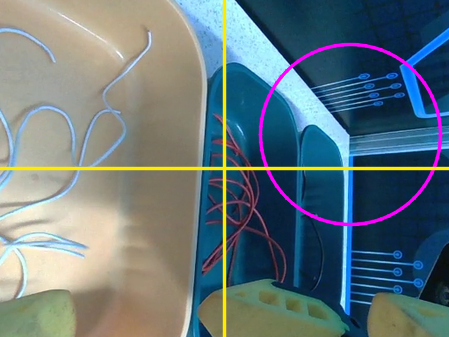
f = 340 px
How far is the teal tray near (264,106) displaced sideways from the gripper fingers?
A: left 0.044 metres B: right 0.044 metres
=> B
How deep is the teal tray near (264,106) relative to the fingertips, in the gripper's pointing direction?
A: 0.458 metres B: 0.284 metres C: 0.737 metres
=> B
